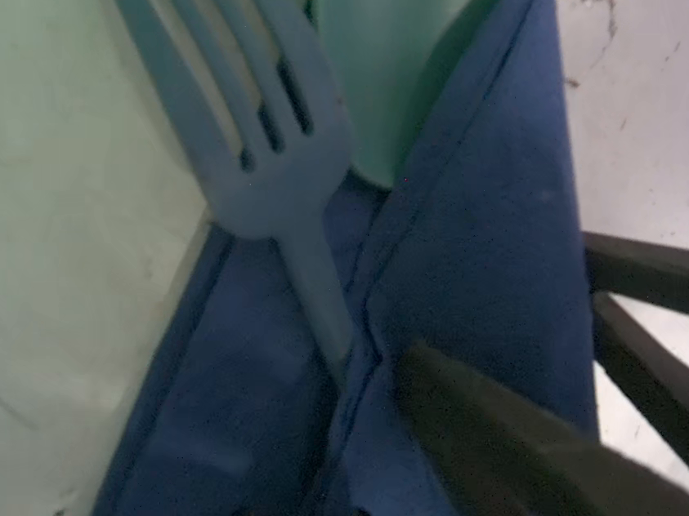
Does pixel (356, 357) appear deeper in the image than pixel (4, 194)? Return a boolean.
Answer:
true
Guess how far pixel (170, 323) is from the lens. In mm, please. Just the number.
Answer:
86
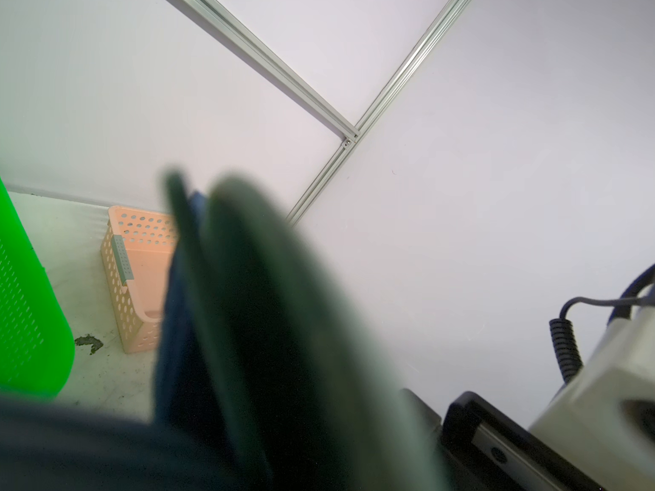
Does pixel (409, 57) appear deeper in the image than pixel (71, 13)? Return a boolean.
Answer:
true
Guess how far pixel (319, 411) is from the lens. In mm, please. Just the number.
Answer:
65
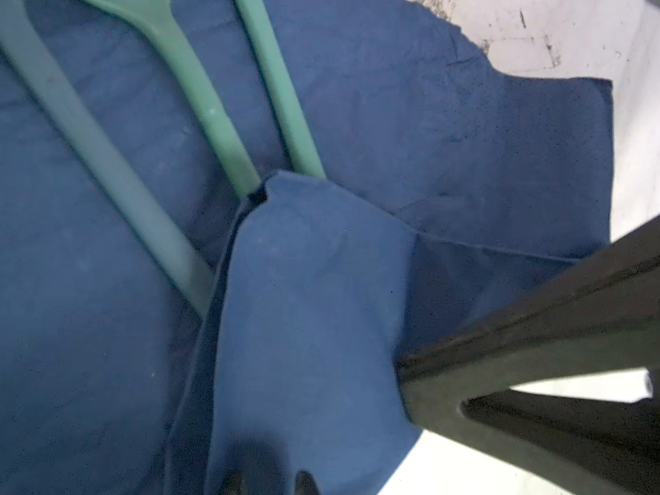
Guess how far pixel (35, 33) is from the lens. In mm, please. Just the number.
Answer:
73
